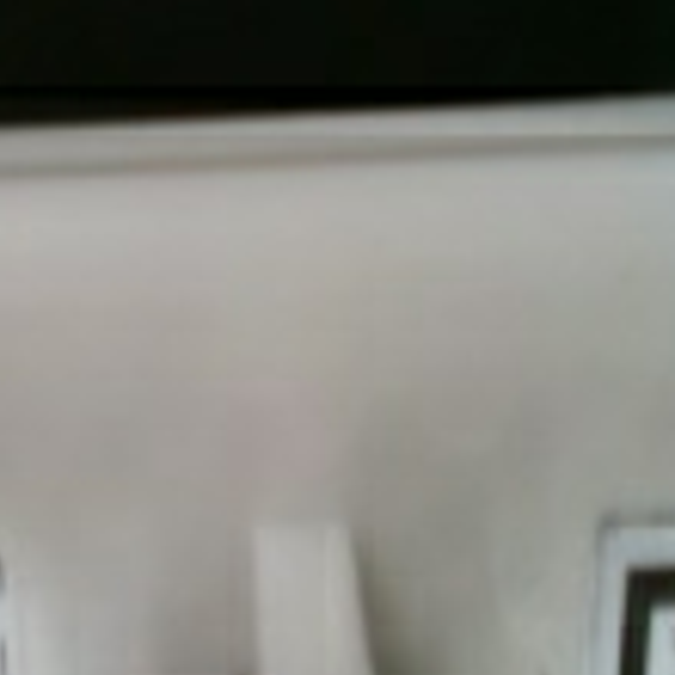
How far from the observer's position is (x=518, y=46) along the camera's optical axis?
12.9 cm

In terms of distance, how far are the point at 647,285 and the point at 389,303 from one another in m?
0.027

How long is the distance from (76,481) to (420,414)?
3.8cm

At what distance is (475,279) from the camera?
0.341 feet

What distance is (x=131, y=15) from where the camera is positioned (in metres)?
0.123

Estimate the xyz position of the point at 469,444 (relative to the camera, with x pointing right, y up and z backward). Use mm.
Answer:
(14, -7, -108)

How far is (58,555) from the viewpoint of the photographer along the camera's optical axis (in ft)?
0.346

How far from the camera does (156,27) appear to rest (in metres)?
0.124

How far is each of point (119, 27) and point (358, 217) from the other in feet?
0.134

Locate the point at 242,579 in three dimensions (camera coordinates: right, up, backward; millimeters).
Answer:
(-11, -15, -109)

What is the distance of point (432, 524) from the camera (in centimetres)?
11.0

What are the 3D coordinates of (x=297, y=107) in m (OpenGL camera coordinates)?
(-0.005, 0.017, -0.129)

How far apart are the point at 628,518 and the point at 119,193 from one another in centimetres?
6.0

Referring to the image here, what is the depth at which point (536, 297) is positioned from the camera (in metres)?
0.105

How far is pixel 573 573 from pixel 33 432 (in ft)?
0.200

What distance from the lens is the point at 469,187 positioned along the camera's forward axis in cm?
10.1

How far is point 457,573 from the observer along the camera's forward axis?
11.2 centimetres
